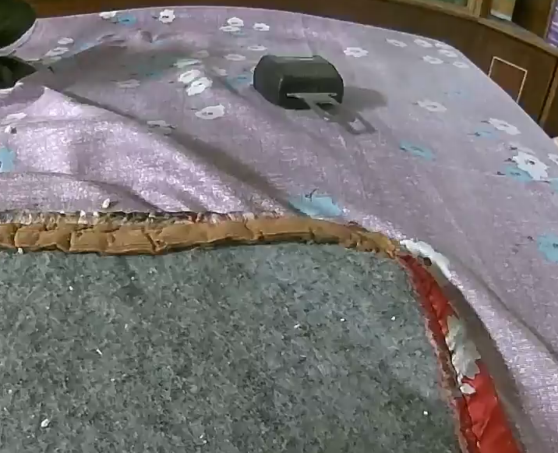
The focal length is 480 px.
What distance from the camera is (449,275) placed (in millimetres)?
185

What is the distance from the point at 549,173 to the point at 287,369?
0.817ft

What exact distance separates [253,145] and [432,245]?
0.366 feet

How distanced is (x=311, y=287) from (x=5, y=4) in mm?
327

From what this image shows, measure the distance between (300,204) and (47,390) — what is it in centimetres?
13.6

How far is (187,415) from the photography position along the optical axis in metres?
0.12

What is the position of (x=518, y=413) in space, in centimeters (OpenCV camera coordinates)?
(8.3, 5.6, 13.9)

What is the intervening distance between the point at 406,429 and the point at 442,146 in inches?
8.41

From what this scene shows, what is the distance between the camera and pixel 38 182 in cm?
20.3

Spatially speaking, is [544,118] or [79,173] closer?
[79,173]

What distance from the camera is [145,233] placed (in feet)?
0.57

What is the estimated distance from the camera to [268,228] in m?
0.18

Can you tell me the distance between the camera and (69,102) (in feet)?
0.85

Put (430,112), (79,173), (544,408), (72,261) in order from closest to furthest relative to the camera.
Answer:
(544,408) < (72,261) < (79,173) < (430,112)

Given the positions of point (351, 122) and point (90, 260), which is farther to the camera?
point (351, 122)

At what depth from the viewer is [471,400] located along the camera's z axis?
0.436 ft

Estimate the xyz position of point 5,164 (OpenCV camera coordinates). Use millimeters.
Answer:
(-142, -41, 228)

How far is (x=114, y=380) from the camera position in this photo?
128mm

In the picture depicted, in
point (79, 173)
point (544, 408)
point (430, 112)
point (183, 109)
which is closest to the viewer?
point (544, 408)

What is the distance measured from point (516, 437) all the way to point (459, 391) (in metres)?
0.02

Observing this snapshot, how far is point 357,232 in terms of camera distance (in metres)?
0.18

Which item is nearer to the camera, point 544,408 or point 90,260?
point 544,408

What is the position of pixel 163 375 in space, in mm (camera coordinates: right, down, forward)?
(-34, 43, 132)
